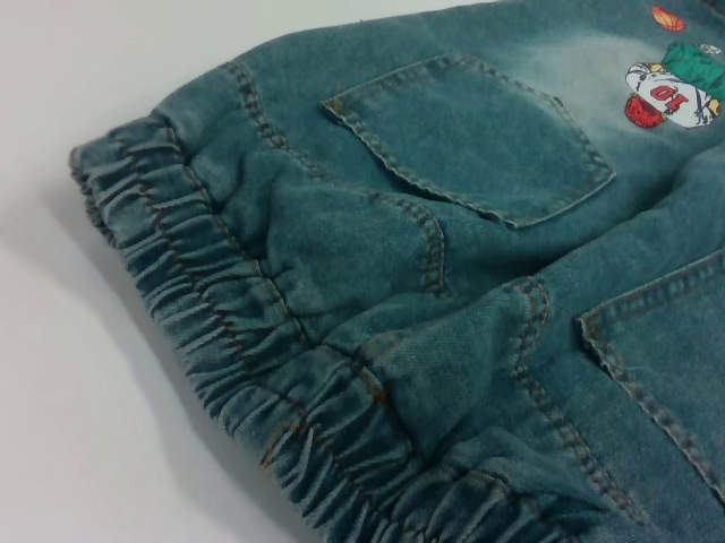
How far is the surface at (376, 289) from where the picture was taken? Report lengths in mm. about 249 millimetres
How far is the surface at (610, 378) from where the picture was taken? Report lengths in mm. about 261 millimetres
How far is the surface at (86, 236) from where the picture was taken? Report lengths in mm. about 251 millimetres
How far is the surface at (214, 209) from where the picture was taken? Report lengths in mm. about 259 millimetres
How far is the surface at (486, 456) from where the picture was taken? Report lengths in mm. about 222 millimetres
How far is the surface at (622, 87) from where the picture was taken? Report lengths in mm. about 412 millimetres
